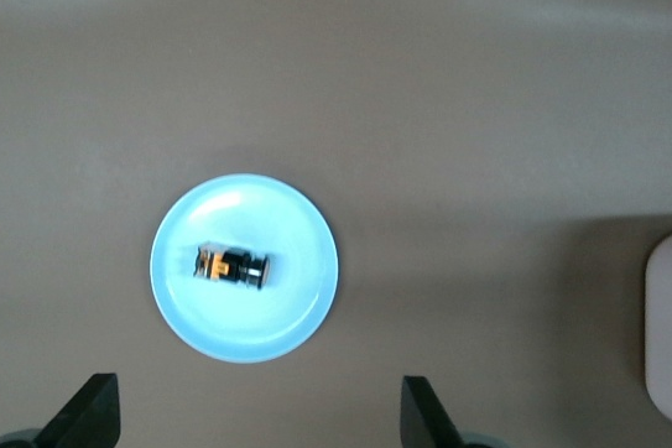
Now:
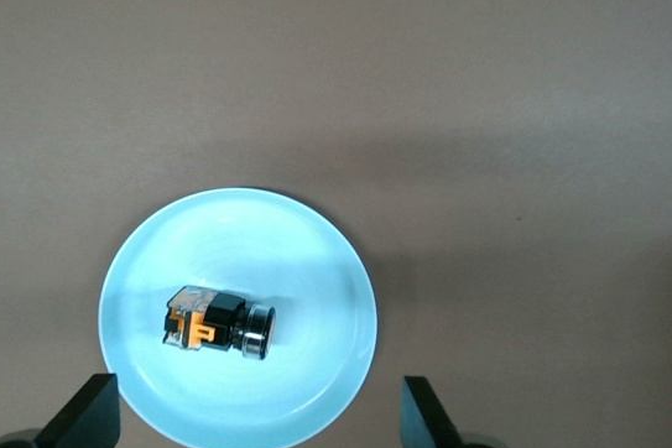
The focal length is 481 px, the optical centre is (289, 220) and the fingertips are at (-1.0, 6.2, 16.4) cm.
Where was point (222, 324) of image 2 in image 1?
[233, 263]
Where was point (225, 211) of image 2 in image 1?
[240, 190]
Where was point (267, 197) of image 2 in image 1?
[269, 183]
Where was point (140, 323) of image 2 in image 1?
[177, 266]
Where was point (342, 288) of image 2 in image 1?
[316, 248]
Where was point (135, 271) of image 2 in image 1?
[176, 230]
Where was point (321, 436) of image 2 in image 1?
[298, 350]
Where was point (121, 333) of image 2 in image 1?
[165, 271]
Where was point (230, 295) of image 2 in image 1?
[239, 248]
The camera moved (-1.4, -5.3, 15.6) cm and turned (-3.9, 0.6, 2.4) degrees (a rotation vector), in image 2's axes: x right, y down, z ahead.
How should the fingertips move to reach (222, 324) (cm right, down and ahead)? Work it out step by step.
Same point in image 1: (233, 263)
Lens distortion: small
Corrected for the turn = (233, 263) rotated by (3.9, -0.6, -2.4) degrees = (229, 233)
Parallax in y = 233 - 324 = -91 px
Pixels from centre = 233 - 220 = 13 px
Depth = (focal length * move down - pixels from centre * move ahead) / parallax = (481 * (-5.3) - 13 * 15.6) / (-91) = (-2549.3 - 202.8) / (-91) = -2752.1 / (-91) = 30.2 cm
Right of the camera = (x - centre x) * depth / focal length = (222 - 289) * 30.2 / 481 = -4.2 cm
Down from the camera = (y - centre y) * depth / focal length = (324 - 220) * 30.2 / 481 = 6.5 cm
From the fingertips = (right, down, depth) - fingertips = (-4.2, 6.5, 30.2) - (-1.0, 6.2, 16.4) = (-3.2, 0.3, 13.8) cm
Between the fingers? no
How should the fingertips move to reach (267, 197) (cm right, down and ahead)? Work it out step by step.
Same point in image 1: (269, 183)
Lens distortion: small
Corrected for the turn = (269, 183) rotated by (3.9, -0.6, -2.4) degrees = (262, 151)
Parallax in y = 151 - 197 = -46 px
Pixels from centre = 151 - 220 = -69 px
Depth = (focal length * move down - pixels from centre * move ahead) / parallax = (481 * (-5.3) - (-69) * 15.6) / (-46) = (-2549.3 - (-1076.4)) / (-46) = -1472.9 / (-46) = 32.0 cm
Right of the camera = (x - centre x) * depth / focal length = (267 - 289) * 32.0 / 481 = -1.5 cm
Down from the camera = (y - centre y) * depth / focal length = (197 - 220) * 32.0 / 481 = -1.5 cm
From the fingertips = (right, down, depth) - fingertips = (-1.5, -1.5, 32.0) - (-1.0, 6.2, 16.4) = (-0.5, -7.7, 15.6) cm
Between the fingers? no
